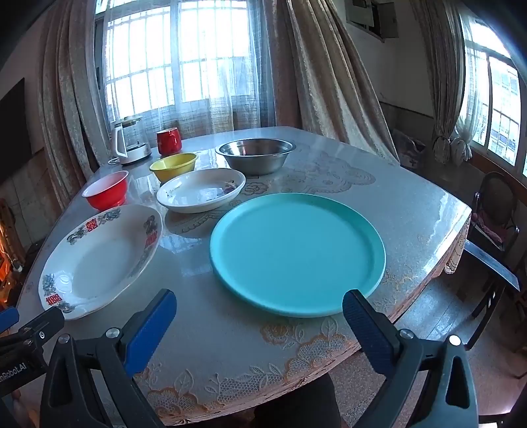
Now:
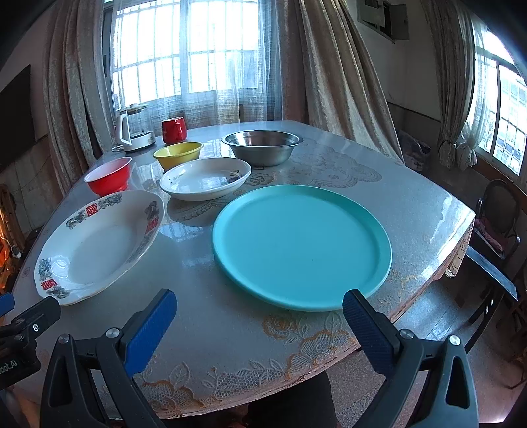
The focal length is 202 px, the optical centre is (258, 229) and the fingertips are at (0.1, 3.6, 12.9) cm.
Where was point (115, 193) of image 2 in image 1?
[114, 208]
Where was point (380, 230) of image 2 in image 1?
[374, 233]
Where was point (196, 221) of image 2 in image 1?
[194, 233]
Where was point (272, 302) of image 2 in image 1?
[269, 309]
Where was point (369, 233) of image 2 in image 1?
[362, 237]
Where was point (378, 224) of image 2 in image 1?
[372, 228]
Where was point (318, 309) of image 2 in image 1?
[314, 314]
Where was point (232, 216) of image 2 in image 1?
[228, 227]
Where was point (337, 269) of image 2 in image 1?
[332, 274]
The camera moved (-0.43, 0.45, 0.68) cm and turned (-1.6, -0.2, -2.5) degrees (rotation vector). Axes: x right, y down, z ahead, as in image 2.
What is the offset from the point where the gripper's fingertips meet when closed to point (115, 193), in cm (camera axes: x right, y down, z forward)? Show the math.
In image 1: (114, 208)
Lens distortion: too large to triangulate
Depth by eye ≈ 24.3 cm
Right of the camera ≈ -21.4 cm
Down from the camera ≈ -5.3 cm
From the fingertips = (right, down, depth) - fingertips = (-21.4, -5.3, 24.3) - (0.1, 3.6, 12.9) = (-21.5, -8.9, 11.4) cm
Would closing now pinch that exact spot? no
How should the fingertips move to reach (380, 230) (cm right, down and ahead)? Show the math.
In image 1: (374, 233)
Lens distortion: too large to triangulate
Depth by eye ≈ 20.9 cm
Right of the camera ≈ 14.5 cm
Down from the camera ≈ 0.1 cm
From the fingertips = (right, down, depth) - fingertips = (14.5, 0.1, 20.9) - (0.1, 3.6, 12.9) = (14.4, -3.5, 8.0) cm
Would closing now pinch that exact spot? no
